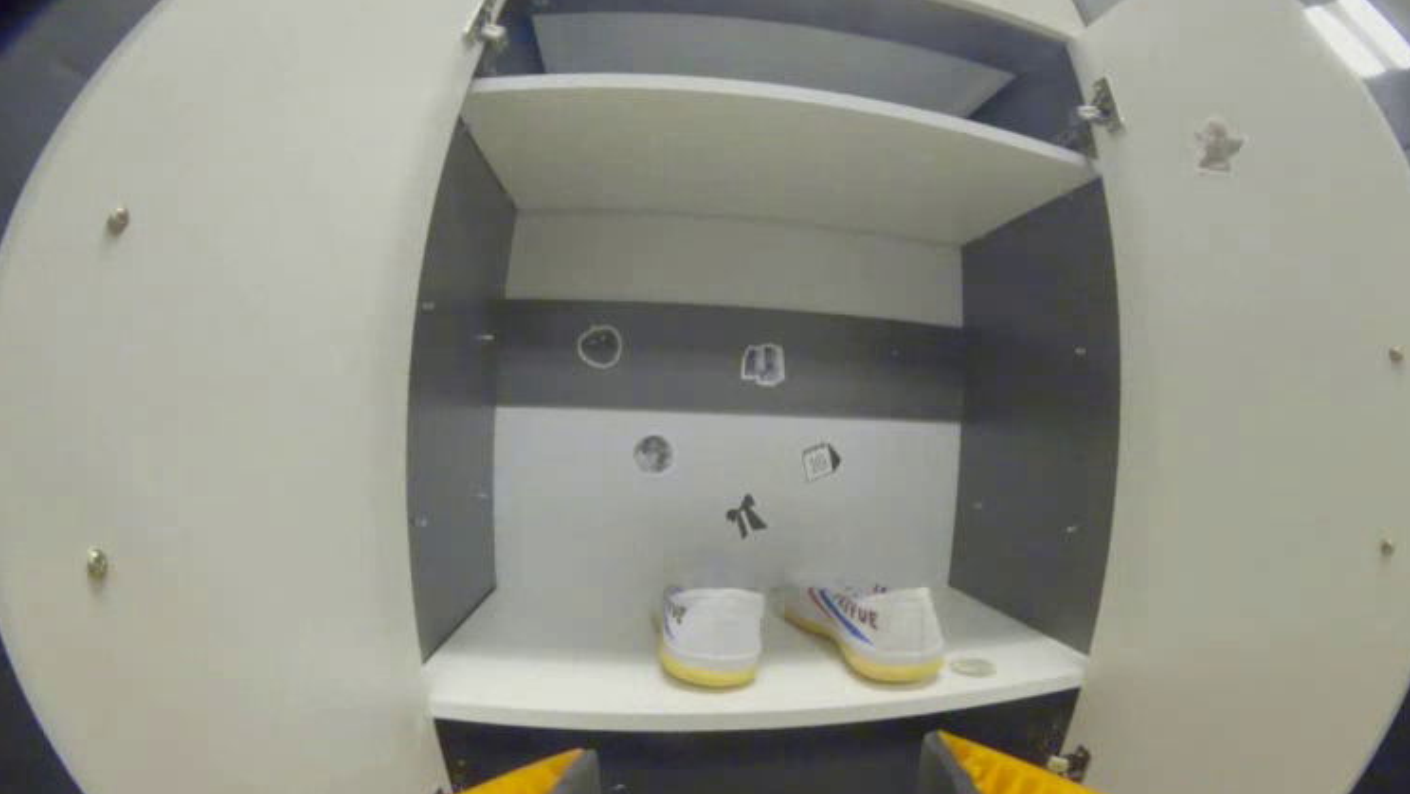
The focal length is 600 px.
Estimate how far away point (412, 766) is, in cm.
31.0
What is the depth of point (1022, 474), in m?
0.556
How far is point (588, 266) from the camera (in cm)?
60.3
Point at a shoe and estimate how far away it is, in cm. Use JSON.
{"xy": [707, 614], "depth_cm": 40.9}
